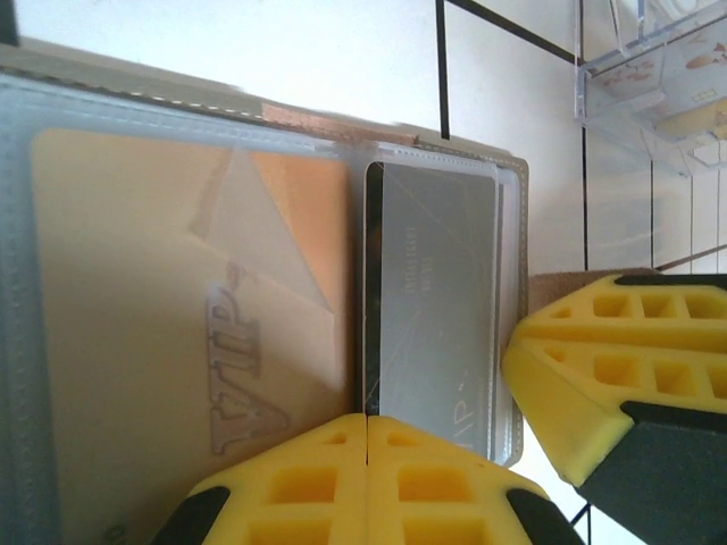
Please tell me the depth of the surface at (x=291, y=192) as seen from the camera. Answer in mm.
It's 87 millimetres away.
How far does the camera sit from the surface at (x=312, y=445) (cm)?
The depth is 7.7 centimetres.
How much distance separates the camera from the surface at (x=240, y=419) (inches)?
Looks like 3.1 inches.
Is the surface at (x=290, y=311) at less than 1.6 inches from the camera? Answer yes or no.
No.
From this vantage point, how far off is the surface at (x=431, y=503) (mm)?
Depth: 61 millimetres.
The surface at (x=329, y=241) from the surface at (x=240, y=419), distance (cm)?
~3.8 centimetres
